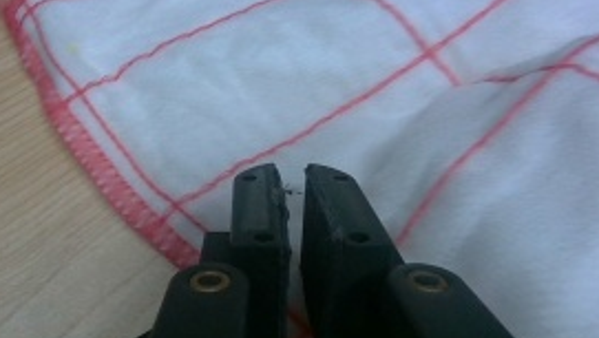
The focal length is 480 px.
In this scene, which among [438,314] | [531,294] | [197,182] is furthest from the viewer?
[197,182]

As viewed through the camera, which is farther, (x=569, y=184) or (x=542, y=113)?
(x=542, y=113)

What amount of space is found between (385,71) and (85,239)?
0.096m

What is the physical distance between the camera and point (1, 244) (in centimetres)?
11.3

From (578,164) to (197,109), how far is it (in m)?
0.095

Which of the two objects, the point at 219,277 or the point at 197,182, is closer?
the point at 219,277

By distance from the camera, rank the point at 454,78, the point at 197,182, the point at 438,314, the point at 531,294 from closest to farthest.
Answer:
1. the point at 438,314
2. the point at 531,294
3. the point at 197,182
4. the point at 454,78

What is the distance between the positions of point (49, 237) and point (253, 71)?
2.87 inches

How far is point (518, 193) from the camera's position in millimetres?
109

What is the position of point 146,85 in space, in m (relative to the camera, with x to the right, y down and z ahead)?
(-0.045, -0.025, 0.137)

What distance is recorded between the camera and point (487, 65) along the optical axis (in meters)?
0.148

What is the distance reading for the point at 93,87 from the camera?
0.136m

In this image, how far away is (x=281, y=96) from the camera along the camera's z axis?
13.9 cm

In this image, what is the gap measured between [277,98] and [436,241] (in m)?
0.061

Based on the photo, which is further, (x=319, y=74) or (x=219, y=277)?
(x=319, y=74)

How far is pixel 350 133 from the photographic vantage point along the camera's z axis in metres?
0.125

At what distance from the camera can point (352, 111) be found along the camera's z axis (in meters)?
0.131

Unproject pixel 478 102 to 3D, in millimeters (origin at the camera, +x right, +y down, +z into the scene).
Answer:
(46, -17, 131)

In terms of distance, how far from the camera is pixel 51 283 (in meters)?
0.109

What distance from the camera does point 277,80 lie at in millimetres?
141

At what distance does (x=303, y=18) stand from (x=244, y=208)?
0.282ft

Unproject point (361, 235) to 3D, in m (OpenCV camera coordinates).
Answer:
(0.010, 0.011, 0.079)

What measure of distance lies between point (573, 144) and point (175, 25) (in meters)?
0.114
